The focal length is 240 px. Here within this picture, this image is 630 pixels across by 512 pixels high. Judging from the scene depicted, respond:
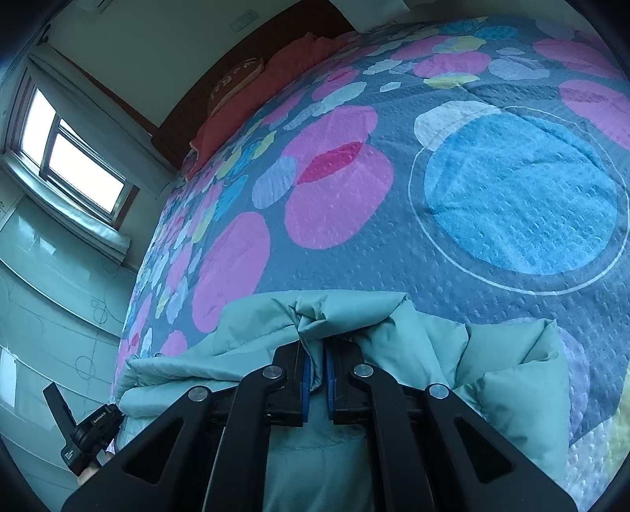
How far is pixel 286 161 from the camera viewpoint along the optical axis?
0.308 m

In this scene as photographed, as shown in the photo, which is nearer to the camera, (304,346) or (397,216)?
(304,346)

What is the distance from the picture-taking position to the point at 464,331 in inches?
3.48

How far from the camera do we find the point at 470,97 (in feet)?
0.515

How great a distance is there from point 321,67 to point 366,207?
2.521 ft

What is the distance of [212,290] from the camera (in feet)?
0.889

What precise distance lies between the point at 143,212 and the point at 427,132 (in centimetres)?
216.2

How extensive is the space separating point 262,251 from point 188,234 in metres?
0.345

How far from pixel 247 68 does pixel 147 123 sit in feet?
3.048

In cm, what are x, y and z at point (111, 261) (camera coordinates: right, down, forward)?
(-208.7, -2.9, 175.5)

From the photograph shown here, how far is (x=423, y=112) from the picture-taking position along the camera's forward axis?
0.188 m

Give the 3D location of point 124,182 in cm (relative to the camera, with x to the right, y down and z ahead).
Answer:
(-166.4, -69.7, 147.2)

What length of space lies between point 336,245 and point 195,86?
154.3cm

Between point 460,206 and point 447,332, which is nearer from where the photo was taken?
point 447,332

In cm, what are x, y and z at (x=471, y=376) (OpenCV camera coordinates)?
(6.2, 4.6, 7.7)

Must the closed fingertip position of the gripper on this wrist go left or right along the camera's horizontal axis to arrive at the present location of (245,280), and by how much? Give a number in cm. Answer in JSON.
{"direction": "left", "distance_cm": 7.4}

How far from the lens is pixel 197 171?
999mm

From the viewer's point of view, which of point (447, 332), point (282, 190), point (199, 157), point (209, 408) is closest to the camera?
point (209, 408)

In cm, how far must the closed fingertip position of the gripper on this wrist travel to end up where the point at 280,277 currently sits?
8.6

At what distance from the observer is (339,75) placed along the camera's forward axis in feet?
1.383

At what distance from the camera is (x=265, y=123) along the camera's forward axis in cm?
53.9

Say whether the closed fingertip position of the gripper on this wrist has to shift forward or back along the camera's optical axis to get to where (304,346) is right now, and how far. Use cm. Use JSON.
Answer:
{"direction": "back", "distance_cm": 3.2}

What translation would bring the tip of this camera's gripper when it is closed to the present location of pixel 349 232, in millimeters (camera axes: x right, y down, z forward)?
(21, -60, 49)

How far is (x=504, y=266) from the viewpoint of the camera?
96 millimetres

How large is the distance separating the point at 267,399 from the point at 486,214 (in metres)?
0.142

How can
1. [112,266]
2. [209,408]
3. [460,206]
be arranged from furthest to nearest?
[112,266] → [460,206] → [209,408]

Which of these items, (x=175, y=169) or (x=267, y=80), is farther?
(x=175, y=169)
